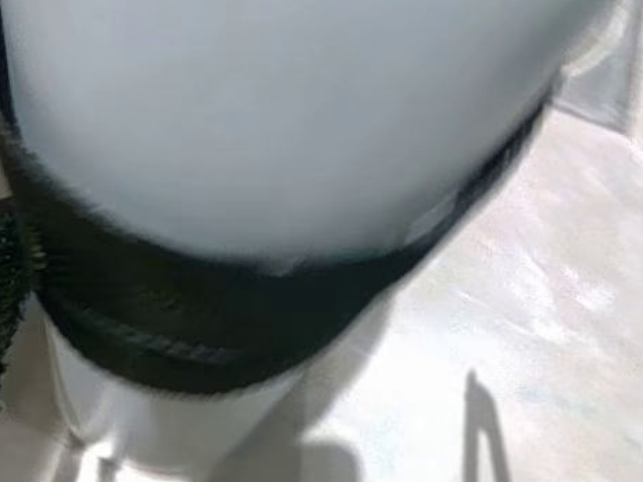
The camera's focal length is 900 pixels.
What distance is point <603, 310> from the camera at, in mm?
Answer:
approximately 283 mm
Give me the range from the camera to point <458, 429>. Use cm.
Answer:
approximately 25.9 cm
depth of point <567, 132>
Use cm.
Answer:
approximately 30.4 cm
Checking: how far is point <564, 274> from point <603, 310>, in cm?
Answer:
approximately 1.6 cm
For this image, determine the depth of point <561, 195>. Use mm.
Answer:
approximately 295 mm
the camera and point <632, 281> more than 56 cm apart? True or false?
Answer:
false
